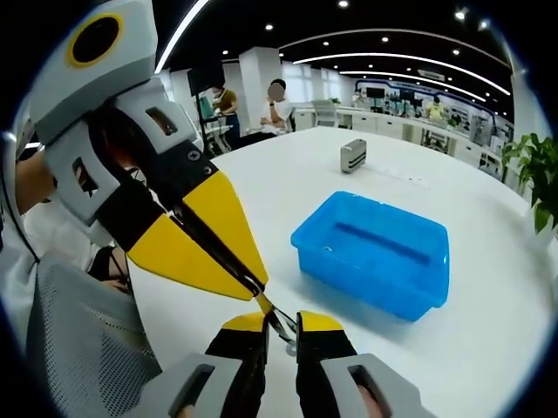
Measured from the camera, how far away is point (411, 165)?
1.511 ft

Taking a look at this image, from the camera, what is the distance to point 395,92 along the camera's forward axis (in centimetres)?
324.7

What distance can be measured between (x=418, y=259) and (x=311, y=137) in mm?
756

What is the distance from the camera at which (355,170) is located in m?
0.438

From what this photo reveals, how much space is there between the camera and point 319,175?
1.419 feet

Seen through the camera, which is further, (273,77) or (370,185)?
(273,77)

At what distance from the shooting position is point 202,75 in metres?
1.284

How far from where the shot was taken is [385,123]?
6.232 feet

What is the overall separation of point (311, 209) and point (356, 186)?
0.426ft

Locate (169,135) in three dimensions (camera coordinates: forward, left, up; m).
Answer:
(0.064, 0.050, 0.038)

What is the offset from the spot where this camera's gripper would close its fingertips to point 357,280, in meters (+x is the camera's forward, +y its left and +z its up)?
(0.030, -0.067, 0.006)

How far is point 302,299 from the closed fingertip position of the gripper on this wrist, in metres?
0.066

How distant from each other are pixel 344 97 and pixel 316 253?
20.392ft

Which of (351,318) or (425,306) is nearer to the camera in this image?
(425,306)

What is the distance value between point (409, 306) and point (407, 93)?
5413 millimetres

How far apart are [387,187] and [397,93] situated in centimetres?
515.9

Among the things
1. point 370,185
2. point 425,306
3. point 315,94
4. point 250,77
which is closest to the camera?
point 425,306

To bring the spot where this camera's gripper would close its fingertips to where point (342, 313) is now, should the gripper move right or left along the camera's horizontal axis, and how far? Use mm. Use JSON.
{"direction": "right", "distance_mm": 57}

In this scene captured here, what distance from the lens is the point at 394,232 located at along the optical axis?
0.710ft

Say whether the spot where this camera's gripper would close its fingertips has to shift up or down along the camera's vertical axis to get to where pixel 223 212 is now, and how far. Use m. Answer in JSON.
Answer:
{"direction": "up", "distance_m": 0.065}

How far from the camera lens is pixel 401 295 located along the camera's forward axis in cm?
12.8

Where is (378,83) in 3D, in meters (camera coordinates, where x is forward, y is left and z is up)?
(3.802, -2.923, 4.169)

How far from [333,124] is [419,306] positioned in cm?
286.8

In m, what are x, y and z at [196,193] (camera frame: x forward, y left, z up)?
(0.061, 0.031, 0.010)

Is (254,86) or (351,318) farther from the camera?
(254,86)

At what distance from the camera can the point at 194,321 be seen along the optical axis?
6.63 inches

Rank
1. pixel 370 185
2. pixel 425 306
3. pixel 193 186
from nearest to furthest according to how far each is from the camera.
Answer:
pixel 193 186 < pixel 425 306 < pixel 370 185
